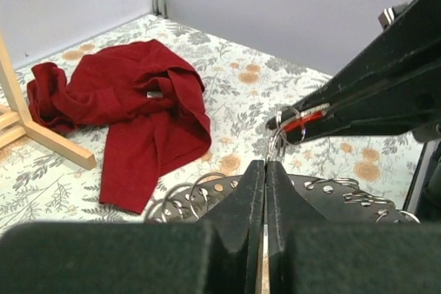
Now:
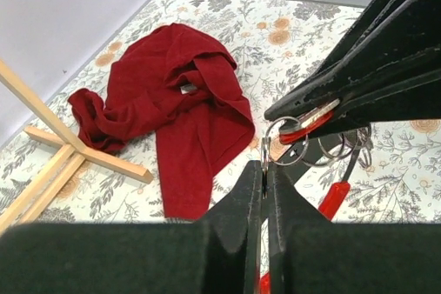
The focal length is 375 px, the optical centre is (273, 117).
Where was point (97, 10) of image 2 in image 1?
[81, 11]
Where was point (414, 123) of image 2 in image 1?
[357, 170]
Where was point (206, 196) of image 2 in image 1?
[148, 192]
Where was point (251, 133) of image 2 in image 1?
[206, 147]
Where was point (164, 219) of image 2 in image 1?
[99, 206]
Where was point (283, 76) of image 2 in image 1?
[246, 108]
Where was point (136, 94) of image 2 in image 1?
[100, 86]
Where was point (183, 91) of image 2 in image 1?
[148, 96]
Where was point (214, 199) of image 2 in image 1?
[155, 197]
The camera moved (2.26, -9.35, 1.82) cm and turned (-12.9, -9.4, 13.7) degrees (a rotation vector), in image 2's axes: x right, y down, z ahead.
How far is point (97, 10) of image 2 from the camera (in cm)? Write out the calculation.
Same point in image 1: (81, 11)
Lens distortion: small
Corrected for the turn = (81, 11) rotated by (12.9, 9.4, -13.7) degrees = (113, -32)
Shift in y = -32 - 10 = -42 px
Pixels from centre = -32 - 117 = -149 px
Depth = (focal length * move down - pixels from centre * move ahead) / shift = (375 * (-9.35) - (-149) * 1.82) / (-42) = (-3506.25 - (-271.18)) / (-42) = -3235.07 / (-42) = 77.0 cm
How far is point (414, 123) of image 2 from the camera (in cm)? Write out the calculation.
Same point in image 1: (357, 170)
Lens distortion: small
Corrected for the turn = (357, 170) rotated by (12.9, 9.4, -13.7) degrees = (425, 56)
Shift in y = 56 - 123 = -67 px
Pixels from centre = 56 - 117 = -61 px
Depth = (focal length * move down - pixels from centre * move ahead) / shift = (375 * (-9.35) - (-61) * 1.82) / (-67) = (-3506.25 - (-111.02)) / (-67) = -3395.23 / (-67) = 50.7 cm
